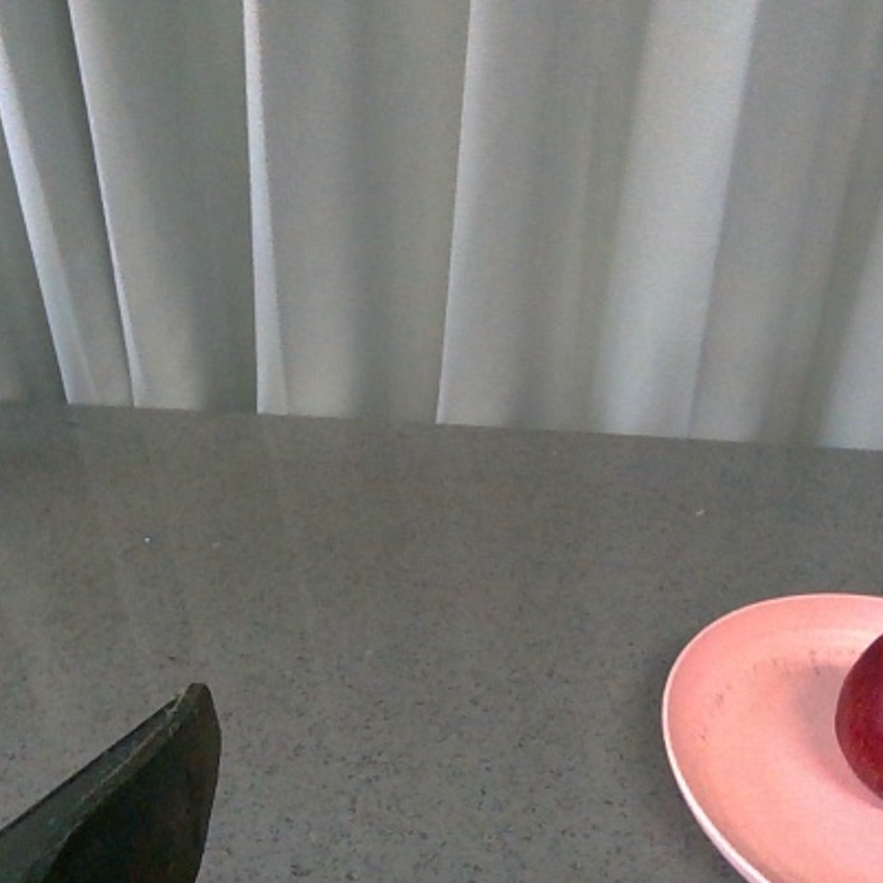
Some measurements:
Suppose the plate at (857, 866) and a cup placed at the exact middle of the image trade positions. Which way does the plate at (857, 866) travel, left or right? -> Left
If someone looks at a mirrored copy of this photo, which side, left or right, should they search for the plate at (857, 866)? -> Left
